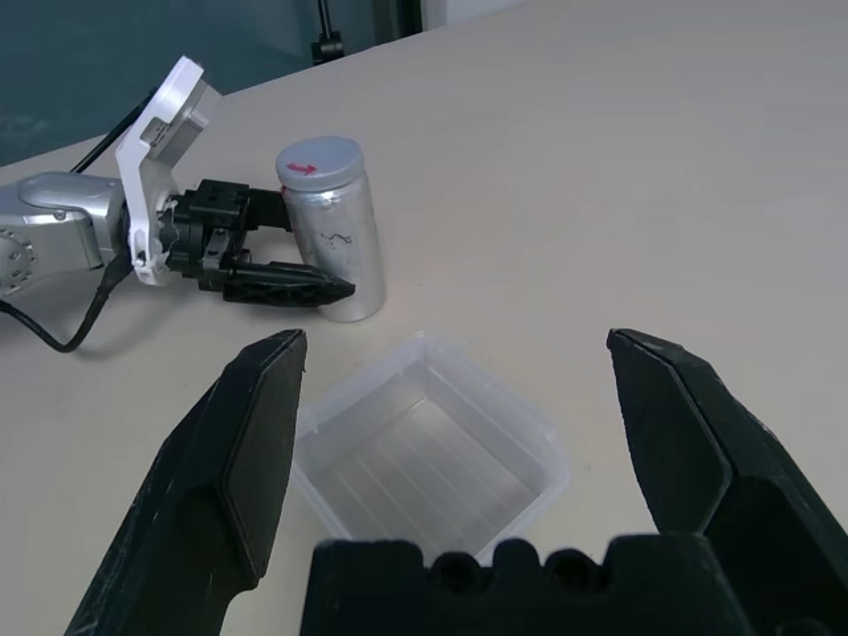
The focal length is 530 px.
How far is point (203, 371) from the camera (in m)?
0.356
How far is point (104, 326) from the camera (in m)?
0.404
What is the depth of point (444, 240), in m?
0.436
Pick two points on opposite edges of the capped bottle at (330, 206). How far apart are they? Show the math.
Physical size ≈ 12.2 cm
Edge pixels: (314, 139), (357, 320)
Size in the image = √((357 − 314)² + (320 − 139)²) = 186 px
